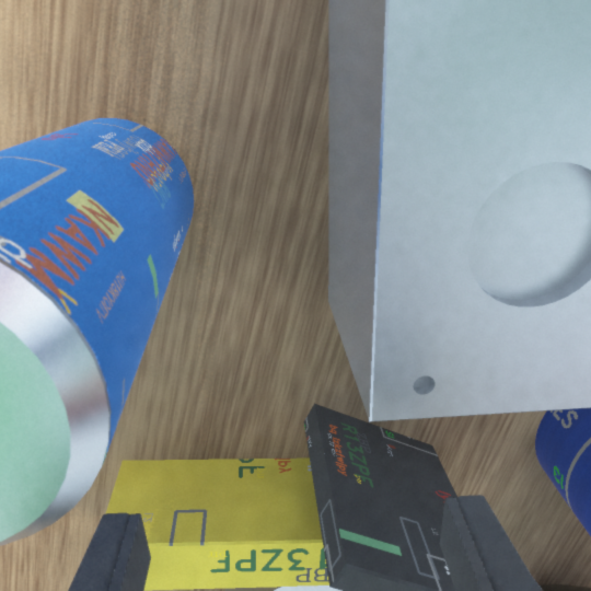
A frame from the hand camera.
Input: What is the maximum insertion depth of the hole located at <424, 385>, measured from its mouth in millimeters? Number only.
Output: 3
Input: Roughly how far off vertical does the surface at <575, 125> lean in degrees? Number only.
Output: 90
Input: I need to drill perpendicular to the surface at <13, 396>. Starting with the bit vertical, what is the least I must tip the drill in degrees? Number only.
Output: 0
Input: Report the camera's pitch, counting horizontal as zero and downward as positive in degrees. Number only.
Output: 66
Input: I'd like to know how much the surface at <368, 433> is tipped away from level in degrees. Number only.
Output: 90
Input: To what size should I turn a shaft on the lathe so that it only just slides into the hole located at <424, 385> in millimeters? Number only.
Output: 6
